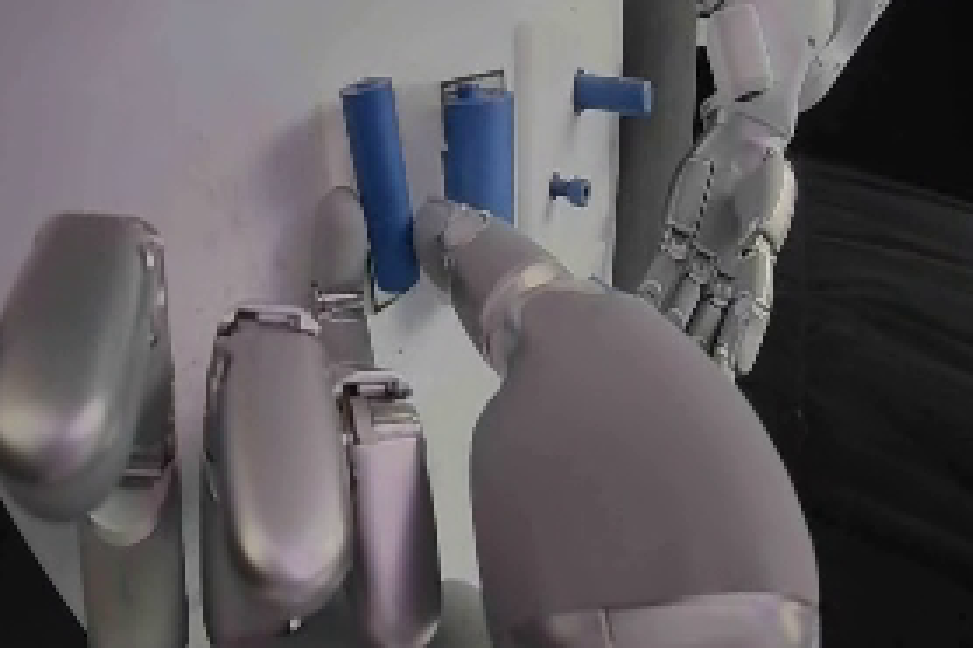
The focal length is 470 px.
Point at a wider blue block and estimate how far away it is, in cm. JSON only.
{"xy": [477, 134], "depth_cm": 16.1}
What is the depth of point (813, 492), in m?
0.809
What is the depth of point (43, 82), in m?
0.080
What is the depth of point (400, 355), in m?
0.191
